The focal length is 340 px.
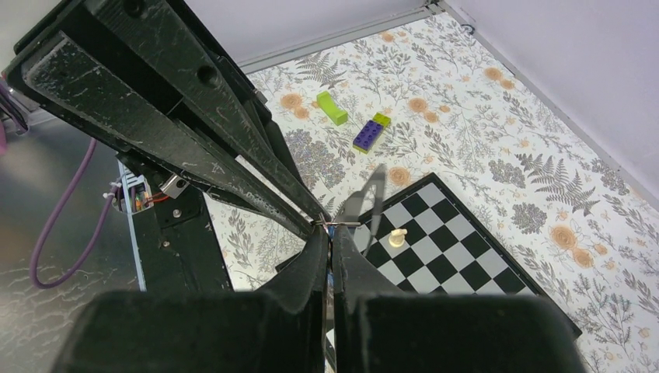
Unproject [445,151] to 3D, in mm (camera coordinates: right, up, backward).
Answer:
(215, 75, -638)

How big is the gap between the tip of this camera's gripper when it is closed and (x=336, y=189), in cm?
45.1

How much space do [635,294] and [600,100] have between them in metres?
0.350

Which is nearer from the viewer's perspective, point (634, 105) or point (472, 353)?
point (472, 353)

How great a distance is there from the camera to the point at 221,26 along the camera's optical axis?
746mm

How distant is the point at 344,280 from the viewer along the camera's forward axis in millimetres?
86

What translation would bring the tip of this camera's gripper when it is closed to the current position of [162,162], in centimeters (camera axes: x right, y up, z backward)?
(-8.1, 3.2, -1.2)

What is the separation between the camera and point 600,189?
0.594 m

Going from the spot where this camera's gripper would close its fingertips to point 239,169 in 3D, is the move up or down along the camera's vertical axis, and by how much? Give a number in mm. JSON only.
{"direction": "up", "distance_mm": 27}

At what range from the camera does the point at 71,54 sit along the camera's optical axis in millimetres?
113

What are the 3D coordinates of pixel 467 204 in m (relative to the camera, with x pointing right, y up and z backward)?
(0.234, -0.025, -0.583)

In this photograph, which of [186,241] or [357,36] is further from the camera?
[357,36]

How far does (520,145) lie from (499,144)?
4.0 centimetres

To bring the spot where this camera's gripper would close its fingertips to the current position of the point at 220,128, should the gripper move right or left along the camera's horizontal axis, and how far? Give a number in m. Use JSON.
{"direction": "left", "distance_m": 0.045}

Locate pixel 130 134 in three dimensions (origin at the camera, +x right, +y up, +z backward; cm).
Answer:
(-7.8, 2.2, -12.9)

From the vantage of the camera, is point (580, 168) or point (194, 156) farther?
point (580, 168)

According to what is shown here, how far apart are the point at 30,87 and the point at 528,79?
2.762 feet

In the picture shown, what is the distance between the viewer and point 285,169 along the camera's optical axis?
0.482ft

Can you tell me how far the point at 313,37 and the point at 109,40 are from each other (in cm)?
82.5

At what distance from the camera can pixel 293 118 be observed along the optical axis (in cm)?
68.3

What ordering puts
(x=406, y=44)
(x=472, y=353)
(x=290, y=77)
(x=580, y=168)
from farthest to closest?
(x=406, y=44), (x=290, y=77), (x=580, y=168), (x=472, y=353)

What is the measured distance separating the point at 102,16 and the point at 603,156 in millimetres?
786

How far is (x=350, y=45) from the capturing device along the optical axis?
0.793m

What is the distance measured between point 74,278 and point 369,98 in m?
0.616

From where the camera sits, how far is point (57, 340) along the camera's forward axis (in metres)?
0.481

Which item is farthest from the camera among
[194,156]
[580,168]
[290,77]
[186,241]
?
[290,77]

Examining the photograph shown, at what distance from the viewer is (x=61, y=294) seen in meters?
0.513
